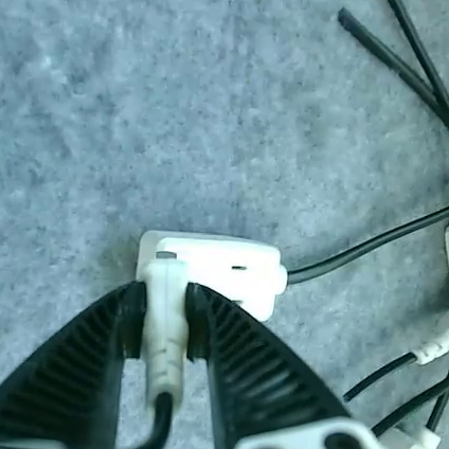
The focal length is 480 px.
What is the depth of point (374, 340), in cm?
21.6
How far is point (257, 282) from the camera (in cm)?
17.2
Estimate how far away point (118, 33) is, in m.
0.160
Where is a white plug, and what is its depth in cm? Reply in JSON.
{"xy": [245, 269], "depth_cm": 17.0}
